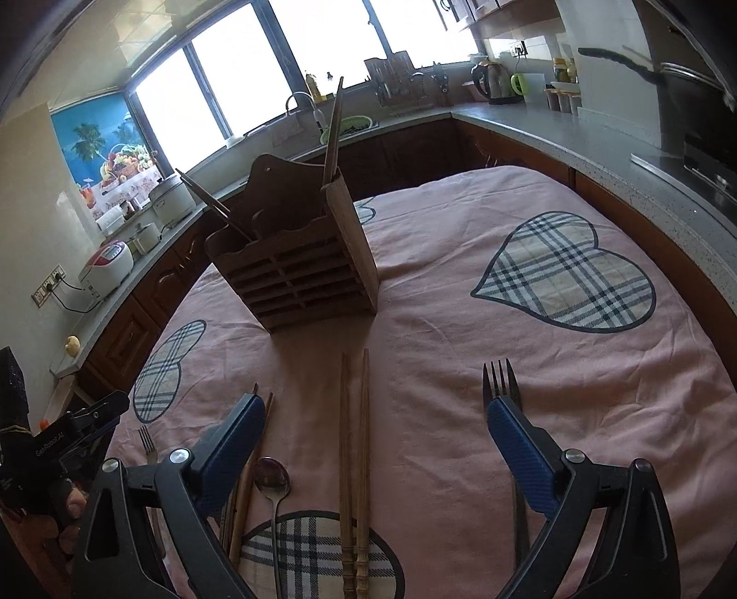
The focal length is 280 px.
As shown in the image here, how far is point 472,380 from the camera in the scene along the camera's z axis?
0.670ft

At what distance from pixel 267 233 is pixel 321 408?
16.6cm

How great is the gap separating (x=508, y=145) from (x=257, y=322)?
772mm

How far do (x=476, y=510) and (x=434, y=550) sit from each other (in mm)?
37

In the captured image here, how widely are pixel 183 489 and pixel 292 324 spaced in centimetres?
28.4

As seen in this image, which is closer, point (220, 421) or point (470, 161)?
point (220, 421)

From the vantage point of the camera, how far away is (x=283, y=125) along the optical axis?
1.498m

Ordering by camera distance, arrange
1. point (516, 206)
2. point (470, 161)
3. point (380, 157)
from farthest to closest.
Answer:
point (380, 157) → point (470, 161) → point (516, 206)

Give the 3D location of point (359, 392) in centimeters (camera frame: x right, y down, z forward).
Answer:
(-1.2, 6.4, 23.2)

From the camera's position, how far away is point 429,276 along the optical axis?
309 millimetres

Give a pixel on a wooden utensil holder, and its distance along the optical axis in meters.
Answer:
(295, 272), 0.269 meters

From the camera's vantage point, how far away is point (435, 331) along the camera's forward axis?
0.253 m

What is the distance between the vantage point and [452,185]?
47.0 cm

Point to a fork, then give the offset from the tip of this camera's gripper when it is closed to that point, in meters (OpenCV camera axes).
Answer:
[499,379], offset (0.090, 0.010, 0.060)

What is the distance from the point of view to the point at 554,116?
59.6cm

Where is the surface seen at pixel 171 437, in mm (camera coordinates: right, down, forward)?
(-244, 146, 254)

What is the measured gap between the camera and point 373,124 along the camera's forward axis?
4.192ft

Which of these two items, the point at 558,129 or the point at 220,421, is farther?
the point at 558,129

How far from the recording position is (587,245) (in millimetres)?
246

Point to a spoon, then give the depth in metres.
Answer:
(272, 474), 0.183 metres
